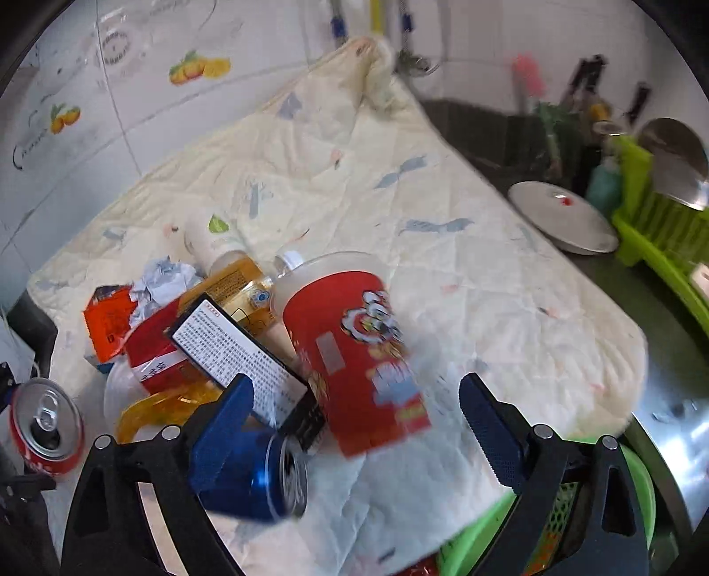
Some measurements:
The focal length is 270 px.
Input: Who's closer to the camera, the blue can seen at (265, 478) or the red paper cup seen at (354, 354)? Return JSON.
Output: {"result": "blue can"}
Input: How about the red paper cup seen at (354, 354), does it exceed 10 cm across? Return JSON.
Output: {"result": false}
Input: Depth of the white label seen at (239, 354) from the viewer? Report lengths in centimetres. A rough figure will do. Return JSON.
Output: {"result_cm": 17}
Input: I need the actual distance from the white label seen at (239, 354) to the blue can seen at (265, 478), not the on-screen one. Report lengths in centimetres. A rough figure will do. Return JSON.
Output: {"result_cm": 9}
